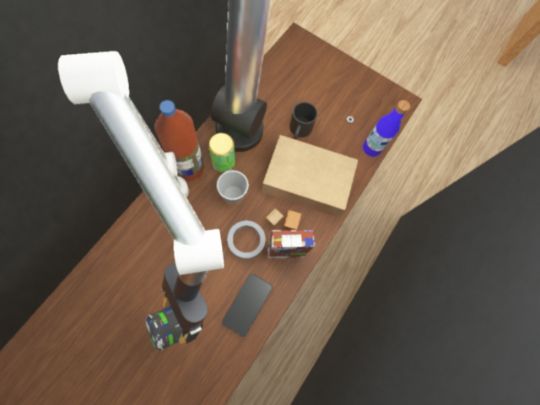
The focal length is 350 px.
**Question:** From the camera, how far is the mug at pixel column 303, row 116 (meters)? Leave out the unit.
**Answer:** 1.098

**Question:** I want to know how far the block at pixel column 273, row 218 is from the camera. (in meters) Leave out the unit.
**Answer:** 0.949

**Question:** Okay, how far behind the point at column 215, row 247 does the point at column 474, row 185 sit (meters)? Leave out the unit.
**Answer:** 0.695

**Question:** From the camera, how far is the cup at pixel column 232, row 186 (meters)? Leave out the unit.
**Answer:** 1.015

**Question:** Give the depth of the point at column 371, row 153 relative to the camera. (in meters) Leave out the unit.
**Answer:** 1.064

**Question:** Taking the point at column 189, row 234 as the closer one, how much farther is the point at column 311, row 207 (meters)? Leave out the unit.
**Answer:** 0.513

